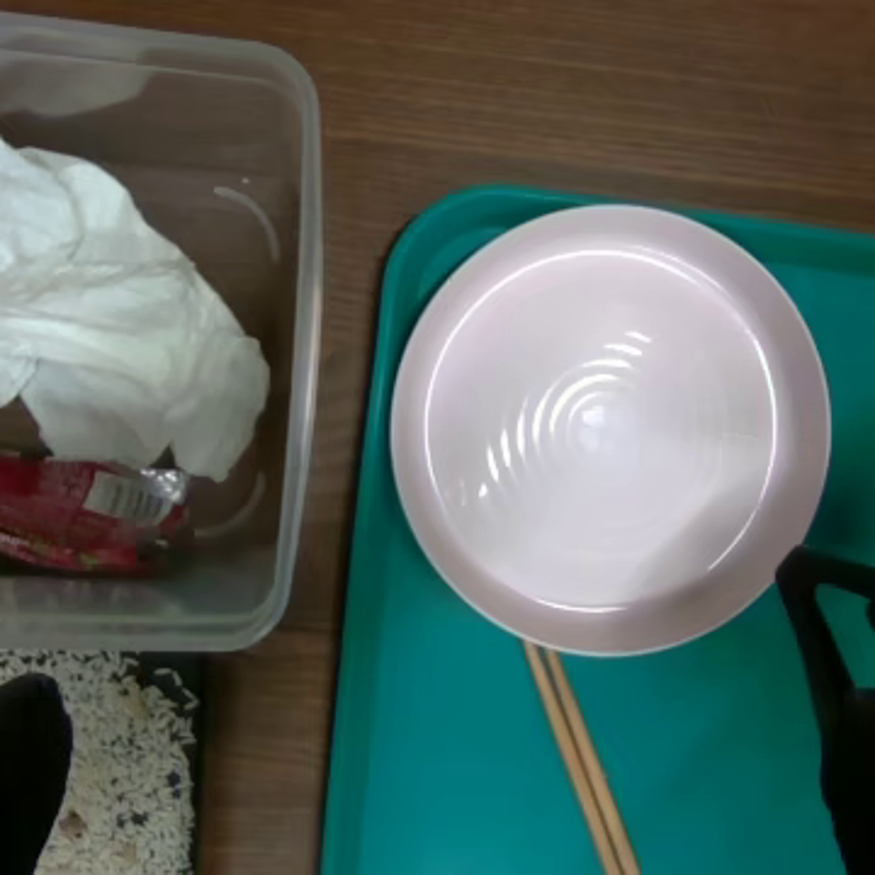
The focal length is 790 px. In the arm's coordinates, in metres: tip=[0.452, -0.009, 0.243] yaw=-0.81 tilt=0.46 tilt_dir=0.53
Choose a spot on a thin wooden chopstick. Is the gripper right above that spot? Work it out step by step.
Thin wooden chopstick: pixel (569, 727)
Spot straight below the gripper: (381, 514)
Error right in the image ≈ 0.084 m
Error up in the image ≈ -0.096 m
Image right, in the arm's axes = (cos(yaw), sin(yaw)) = (cos(-0.81), sin(-0.81)) = (0.689, -0.724)
Image up, in the arm's axes = (-sin(yaw), cos(yaw)) = (0.724, 0.689)
Move = error right * image right + error up * image up = 0.084 * (0.689, -0.724) + (-0.096) * (0.724, 0.689) = (-0.012, -0.127) m
Goal = tip + move = (0.452, -0.009) + (-0.012, -0.127) = (0.440, -0.136) m
Length of the move = sqrt((-0.012)^2 + (-0.127)^2) = 0.128 m
Lined up (within 0.02 m)? 0.128 >= 0.02, so no
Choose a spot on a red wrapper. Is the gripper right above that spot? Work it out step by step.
Red wrapper: pixel (66, 514)
Spot straight below the gripper: (381, 514)
Error right in the image ≈ -0.124 m
Error up in the image ≈ 0.002 m
Image right, in the arm's axes = (cos(yaw), sin(yaw)) = (cos(-0.81), sin(-0.81)) = (0.689, -0.724)
Image up, in the arm's axes = (-sin(yaw), cos(yaw)) = (0.724, 0.689)
Move = error right * image right + error up * image up = -0.124 * (0.689, -0.724) + 0.002 * (0.724, 0.689) = (-0.084, 0.091) m
Goal = tip + move = (0.452, -0.009) + (-0.084, 0.091) = (0.368, 0.082) m
Length of the move = sqrt((-0.084)^2 + 0.091^2) = 0.124 m
Lined up (within 0.02 m)? 0.124 >= 0.02, so no
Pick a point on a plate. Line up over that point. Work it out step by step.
Plate: pixel (611, 424)
Spot straight below the gripper: (381, 514)
Error right in the image ≈ 0.099 m
Error up in the image ≈ 0.039 m
Image right, in the arm's axes = (cos(yaw), sin(yaw)) = (cos(-0.81), sin(-0.81)) = (0.689, -0.724)
Image up, in the arm's axes = (-sin(yaw), cos(yaw)) = (0.724, 0.689)
Move = error right * image right + error up * image up = 0.099 * (0.689, -0.724) + 0.039 * (0.724, 0.689) = (0.096, -0.045) m
Goal = tip + move = (0.452, -0.009) + (0.096, -0.045) = (0.548, -0.054) m
Length of the move = sqrt(0.096^2 + (-0.045)^2) = 0.106 m
Lined up before moving (within 0.02 m)? 0.106 >= 0.02, so no
